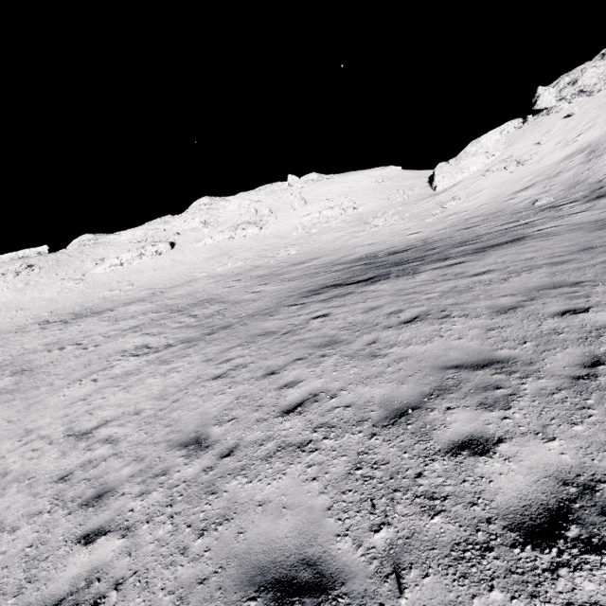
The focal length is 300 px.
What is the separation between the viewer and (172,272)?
44281 millimetres

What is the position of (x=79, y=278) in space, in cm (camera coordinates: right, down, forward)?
(-3360, -362, 4547)

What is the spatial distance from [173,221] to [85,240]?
17.4 m

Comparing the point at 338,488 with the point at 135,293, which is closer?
the point at 338,488

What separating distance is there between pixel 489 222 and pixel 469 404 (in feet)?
86.0

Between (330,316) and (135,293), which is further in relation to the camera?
(135,293)

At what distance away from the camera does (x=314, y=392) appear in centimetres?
629

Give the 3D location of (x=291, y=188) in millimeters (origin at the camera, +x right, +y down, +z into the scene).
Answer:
(-2488, -23982, 63688)

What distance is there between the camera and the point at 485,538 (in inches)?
108

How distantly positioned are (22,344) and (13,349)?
1.29m

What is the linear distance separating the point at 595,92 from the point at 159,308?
191 ft

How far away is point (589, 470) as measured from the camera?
2922mm

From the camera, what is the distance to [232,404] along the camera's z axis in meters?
7.27

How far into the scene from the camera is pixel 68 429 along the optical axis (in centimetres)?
991

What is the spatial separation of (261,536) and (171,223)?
67.8 meters

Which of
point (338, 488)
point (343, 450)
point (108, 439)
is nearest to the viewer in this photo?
point (338, 488)

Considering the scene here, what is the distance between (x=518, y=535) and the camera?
2.66 meters

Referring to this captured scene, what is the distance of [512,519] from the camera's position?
2.79 m

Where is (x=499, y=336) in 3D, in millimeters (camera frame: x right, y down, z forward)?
(3825, 654, 5898)

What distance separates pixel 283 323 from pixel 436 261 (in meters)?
8.53

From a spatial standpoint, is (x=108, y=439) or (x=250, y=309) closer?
(x=108, y=439)

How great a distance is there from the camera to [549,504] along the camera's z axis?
2.79m

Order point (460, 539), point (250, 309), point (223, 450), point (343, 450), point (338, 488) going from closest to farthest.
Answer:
point (460, 539)
point (338, 488)
point (343, 450)
point (223, 450)
point (250, 309)
